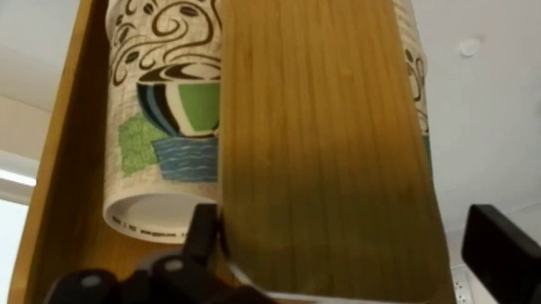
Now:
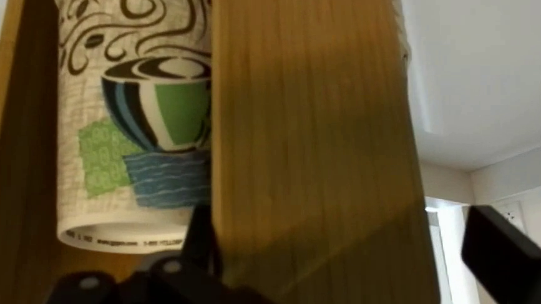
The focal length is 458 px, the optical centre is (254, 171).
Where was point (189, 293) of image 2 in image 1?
on the gripper
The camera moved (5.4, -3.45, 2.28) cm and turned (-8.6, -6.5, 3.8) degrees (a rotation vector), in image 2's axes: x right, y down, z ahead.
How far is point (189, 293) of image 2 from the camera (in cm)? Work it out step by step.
Same point in image 1: it moves with the camera, so can't triangulate
Depth ≈ 10.3 cm
